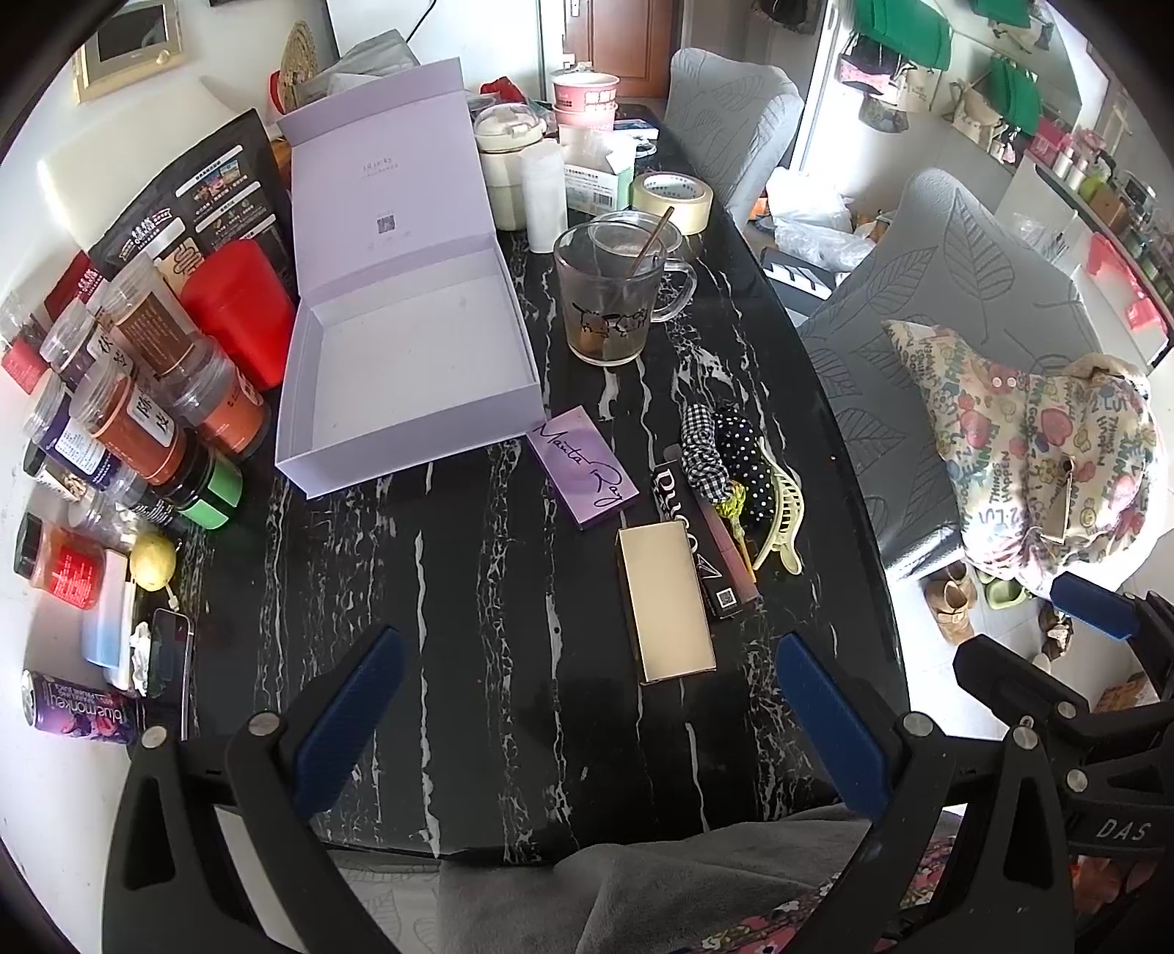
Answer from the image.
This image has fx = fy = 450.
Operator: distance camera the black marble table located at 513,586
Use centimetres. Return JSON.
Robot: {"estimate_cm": 31.4}
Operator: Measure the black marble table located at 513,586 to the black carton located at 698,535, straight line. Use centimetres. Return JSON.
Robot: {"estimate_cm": 13.5}
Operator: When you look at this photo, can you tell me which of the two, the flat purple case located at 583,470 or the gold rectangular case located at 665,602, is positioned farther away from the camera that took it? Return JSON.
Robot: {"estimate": "flat purple case"}
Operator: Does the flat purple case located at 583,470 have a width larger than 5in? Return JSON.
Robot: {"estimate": false}
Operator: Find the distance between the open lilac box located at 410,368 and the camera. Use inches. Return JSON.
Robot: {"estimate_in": 15.6}
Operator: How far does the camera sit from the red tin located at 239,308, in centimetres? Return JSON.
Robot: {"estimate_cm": 30.2}
